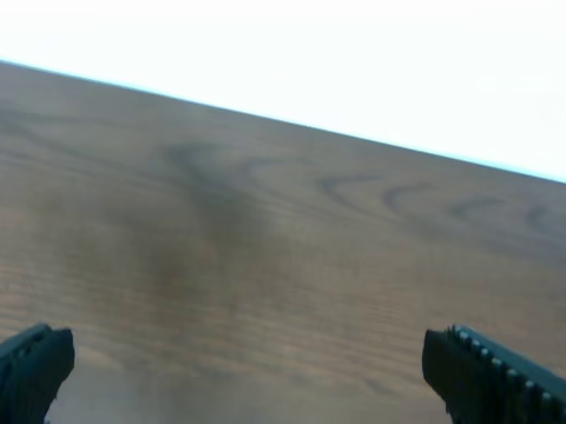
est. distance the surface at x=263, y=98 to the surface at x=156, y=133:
15.3 centimetres
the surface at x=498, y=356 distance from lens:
8.0 centimetres
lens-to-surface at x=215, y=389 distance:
35.2 centimetres
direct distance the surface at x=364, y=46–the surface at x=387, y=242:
24.0 centimetres
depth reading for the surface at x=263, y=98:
52.4 centimetres
